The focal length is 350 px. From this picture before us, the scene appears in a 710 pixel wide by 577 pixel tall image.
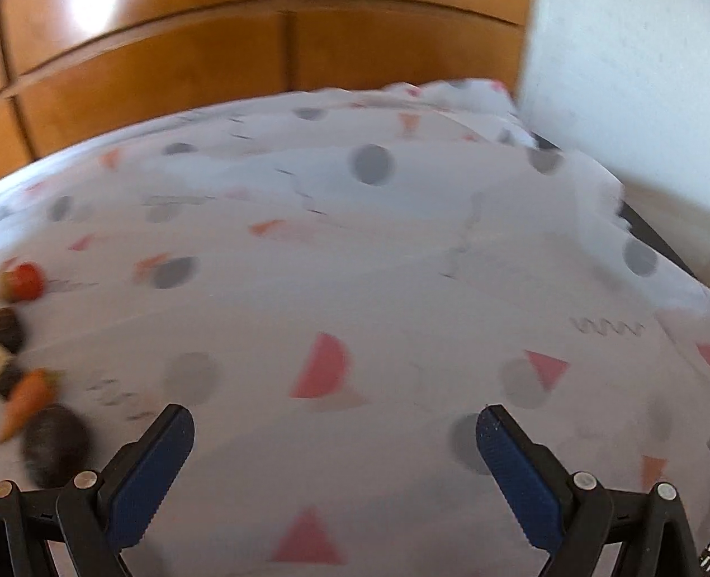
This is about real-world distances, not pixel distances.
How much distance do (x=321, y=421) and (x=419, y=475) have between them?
0.05m

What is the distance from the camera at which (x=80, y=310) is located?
0.17 metres

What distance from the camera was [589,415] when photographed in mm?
137

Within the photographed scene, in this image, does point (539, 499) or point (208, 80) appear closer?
point (539, 499)

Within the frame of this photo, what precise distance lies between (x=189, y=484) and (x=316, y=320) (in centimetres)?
10.1

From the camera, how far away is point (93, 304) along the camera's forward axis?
17.5cm

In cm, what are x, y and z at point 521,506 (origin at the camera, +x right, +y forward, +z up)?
(4.6, 7.1, -5.8)

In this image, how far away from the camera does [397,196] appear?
0.803 ft

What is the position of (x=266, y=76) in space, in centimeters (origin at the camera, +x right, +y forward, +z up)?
(-11.0, 37.4, 27.6)

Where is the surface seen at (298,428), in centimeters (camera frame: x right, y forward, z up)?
(-2.3, 13.4, -5.9)

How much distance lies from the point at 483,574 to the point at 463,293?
14.6 cm

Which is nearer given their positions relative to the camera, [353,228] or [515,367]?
[515,367]

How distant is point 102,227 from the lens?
234 millimetres

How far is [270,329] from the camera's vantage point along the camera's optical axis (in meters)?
0.17

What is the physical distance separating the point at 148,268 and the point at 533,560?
265 mm

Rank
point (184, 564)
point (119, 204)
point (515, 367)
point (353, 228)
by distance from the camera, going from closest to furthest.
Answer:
1. point (184, 564)
2. point (515, 367)
3. point (353, 228)
4. point (119, 204)

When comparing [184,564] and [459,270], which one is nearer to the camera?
[184,564]

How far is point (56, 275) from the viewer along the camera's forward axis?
0.634 ft

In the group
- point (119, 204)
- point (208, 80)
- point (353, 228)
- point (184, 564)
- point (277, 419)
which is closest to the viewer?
point (184, 564)

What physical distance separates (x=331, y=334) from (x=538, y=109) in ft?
1.80

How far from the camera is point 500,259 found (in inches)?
8.34

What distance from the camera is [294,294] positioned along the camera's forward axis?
186mm

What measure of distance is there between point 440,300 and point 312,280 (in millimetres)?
72
